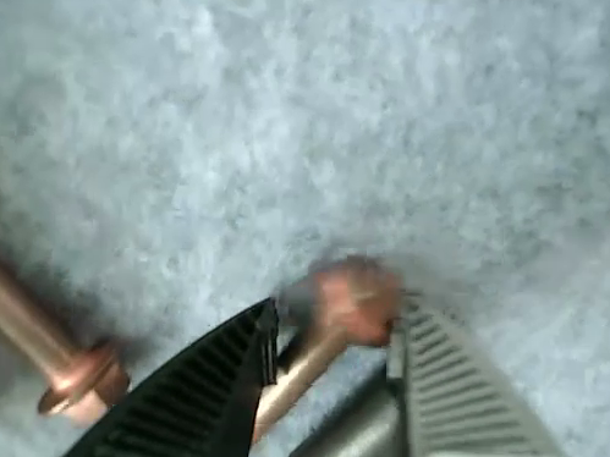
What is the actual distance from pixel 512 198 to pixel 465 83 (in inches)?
1.02

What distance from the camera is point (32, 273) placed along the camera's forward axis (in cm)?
11.9

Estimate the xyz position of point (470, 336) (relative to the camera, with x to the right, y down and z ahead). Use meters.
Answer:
(0.034, 0.022, 0.114)

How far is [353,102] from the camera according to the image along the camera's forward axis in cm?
10.4

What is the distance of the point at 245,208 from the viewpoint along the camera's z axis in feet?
0.370

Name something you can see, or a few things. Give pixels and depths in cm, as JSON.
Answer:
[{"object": "bolt", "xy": [340, 302], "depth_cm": 11.3}]

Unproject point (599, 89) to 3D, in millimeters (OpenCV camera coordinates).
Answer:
(55, -26, 102)

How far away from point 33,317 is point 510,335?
103 millimetres

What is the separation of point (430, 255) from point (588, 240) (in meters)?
0.032

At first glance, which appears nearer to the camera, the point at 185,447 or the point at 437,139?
the point at 185,447

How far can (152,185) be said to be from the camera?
0.111 m

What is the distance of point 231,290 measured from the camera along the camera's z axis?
12.1 cm

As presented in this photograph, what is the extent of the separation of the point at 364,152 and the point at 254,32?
3.0cm

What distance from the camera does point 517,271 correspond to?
11.8cm

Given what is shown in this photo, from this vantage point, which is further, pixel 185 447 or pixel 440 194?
pixel 440 194

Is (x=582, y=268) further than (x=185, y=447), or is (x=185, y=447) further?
(x=582, y=268)

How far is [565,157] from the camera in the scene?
108mm

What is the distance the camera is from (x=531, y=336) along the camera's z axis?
0.125 metres
